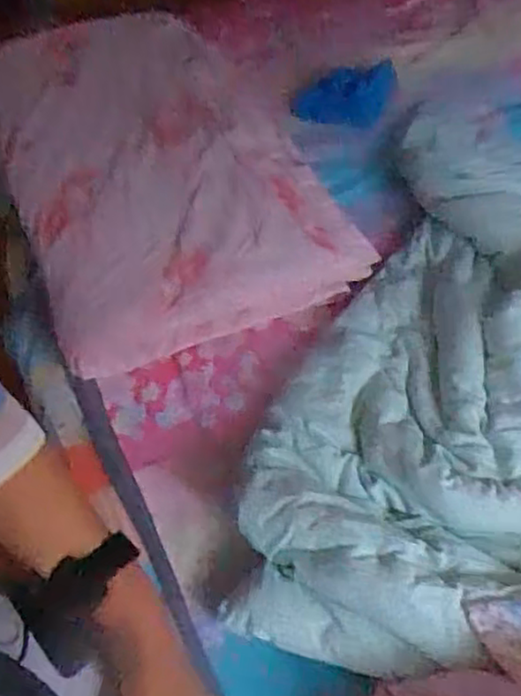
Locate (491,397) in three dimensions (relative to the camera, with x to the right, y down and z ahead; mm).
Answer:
(295, 64, 896)

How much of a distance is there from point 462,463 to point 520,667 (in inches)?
10.33

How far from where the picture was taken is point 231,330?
1072 mm

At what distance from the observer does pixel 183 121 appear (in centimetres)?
127.6

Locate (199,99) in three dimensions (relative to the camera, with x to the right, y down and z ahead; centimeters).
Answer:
(-10.6, -43.1, 127.3)

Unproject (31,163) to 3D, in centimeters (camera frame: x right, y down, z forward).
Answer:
(-39.7, -31.8, 126.7)

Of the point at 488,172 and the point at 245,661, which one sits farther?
the point at 488,172

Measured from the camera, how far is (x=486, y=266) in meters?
1.046

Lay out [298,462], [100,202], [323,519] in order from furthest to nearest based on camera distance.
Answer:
[100,202] → [298,462] → [323,519]

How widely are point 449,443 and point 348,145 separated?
0.596 metres

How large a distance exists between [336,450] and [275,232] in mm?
406

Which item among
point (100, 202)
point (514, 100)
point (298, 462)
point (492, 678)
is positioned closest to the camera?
point (492, 678)

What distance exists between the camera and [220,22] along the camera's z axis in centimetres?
177.5

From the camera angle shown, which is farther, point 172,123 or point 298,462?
point 172,123

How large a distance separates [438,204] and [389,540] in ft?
2.001

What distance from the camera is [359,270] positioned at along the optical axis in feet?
3.716

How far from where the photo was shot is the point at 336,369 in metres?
0.955

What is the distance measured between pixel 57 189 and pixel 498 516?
88.1 cm

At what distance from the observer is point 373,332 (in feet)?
3.463

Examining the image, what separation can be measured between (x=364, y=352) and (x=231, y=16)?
1.096m

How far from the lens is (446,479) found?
0.831 meters

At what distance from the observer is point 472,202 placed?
1116 mm

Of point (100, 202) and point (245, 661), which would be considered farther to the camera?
point (100, 202)
